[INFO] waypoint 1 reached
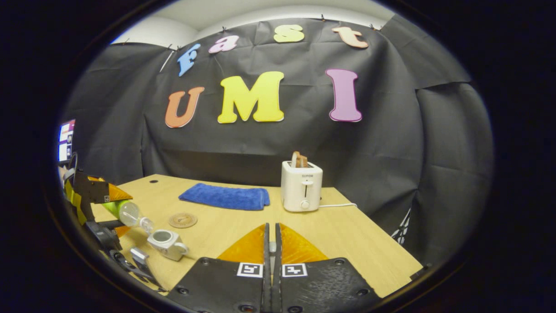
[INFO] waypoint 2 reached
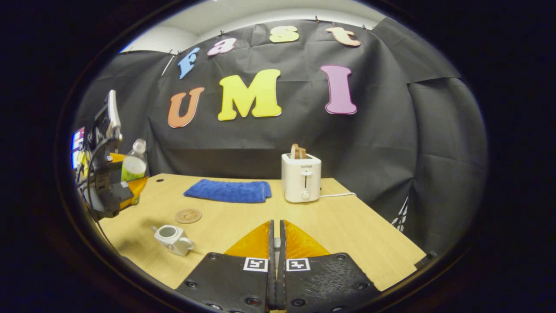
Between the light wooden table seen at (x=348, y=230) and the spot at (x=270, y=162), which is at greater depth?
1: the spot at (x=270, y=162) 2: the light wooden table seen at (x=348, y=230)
1

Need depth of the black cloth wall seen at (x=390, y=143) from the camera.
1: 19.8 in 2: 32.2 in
1

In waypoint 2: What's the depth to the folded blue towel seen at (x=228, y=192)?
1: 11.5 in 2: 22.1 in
2

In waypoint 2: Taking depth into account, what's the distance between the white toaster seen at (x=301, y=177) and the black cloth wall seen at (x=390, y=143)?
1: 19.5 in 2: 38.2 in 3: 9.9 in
1

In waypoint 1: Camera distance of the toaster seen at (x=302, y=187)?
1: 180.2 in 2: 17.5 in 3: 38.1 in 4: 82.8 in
2

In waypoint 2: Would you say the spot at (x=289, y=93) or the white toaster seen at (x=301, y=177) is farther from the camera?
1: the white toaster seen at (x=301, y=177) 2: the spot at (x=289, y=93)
2

